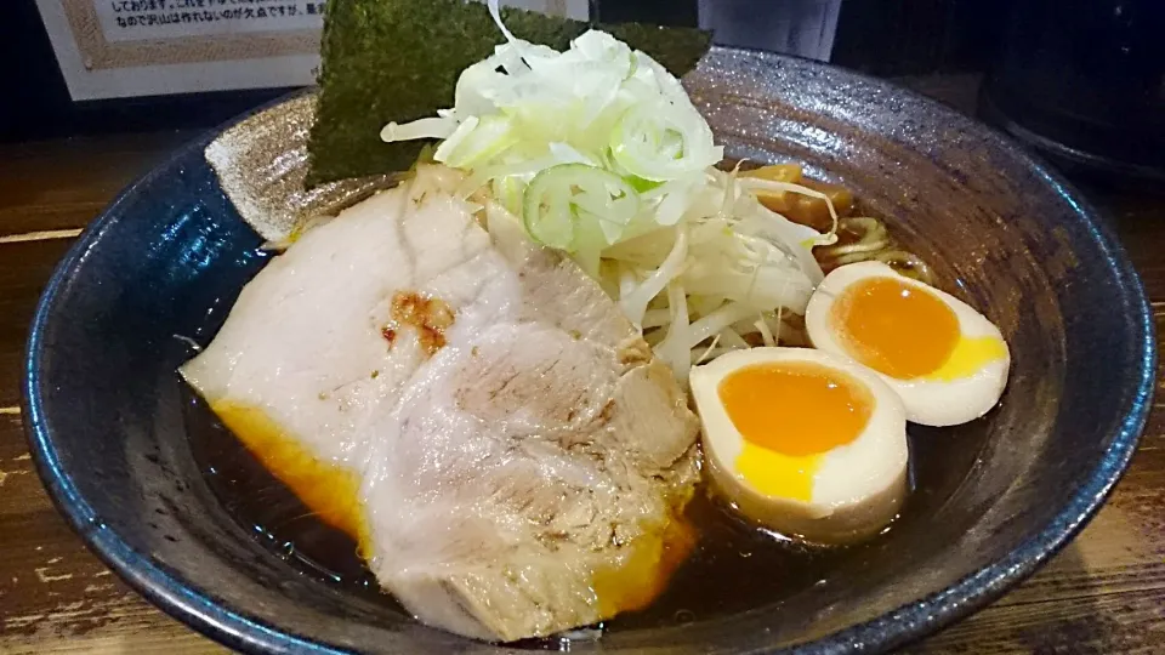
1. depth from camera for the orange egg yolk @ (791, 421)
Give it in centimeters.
Approximately 28.2 cm
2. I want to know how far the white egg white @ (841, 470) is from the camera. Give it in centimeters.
Approximately 27.1 cm
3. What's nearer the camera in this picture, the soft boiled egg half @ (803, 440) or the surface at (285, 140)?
The soft boiled egg half @ (803, 440)
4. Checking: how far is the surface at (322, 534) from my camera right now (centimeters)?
Approximately 27.5 cm
